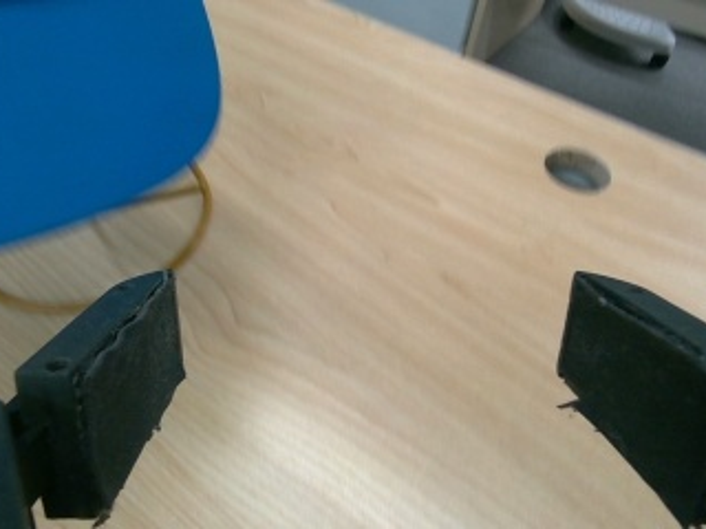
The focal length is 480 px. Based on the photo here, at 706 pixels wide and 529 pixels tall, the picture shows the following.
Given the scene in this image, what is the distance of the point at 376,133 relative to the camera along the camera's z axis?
15.22 inches

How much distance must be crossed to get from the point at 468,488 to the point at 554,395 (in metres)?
0.071

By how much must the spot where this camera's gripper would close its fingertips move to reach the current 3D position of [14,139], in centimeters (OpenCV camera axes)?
(-10.5, -4.4, 2.6)

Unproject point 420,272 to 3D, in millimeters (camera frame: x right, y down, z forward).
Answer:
(42, 5, 304)

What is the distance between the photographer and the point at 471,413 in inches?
9.88

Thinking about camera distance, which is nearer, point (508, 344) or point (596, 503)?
point (596, 503)

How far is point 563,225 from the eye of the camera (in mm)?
337

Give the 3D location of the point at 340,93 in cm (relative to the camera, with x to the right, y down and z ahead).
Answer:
(-1.1, -14.9, 41.9)

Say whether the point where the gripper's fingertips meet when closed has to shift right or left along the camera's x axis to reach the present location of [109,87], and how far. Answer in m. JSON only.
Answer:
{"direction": "left", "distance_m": 0.085}

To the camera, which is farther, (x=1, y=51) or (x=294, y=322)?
(x=294, y=322)

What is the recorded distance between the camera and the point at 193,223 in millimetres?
315

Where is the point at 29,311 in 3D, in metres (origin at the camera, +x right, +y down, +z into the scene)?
(-0.186, 0.027, 0.265)

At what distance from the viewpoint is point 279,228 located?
318mm

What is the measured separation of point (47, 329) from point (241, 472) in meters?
0.139

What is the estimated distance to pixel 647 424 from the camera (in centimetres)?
7.6

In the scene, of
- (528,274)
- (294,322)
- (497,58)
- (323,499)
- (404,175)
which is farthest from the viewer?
(497,58)

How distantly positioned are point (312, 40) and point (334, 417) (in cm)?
37.9

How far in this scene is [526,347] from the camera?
0.910ft

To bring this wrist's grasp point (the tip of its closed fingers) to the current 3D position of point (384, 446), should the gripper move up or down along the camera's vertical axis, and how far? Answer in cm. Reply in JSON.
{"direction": "down", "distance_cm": 8.3}

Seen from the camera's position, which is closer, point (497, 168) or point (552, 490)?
point (552, 490)

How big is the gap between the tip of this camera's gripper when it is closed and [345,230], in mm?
211

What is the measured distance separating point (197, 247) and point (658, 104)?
1.700 m

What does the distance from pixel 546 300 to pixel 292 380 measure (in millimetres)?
160

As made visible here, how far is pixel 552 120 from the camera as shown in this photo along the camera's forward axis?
0.416m

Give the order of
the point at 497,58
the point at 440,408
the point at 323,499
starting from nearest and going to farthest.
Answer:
the point at 323,499, the point at 440,408, the point at 497,58

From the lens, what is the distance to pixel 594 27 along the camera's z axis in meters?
1.640

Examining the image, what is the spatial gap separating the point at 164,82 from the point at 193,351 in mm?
146
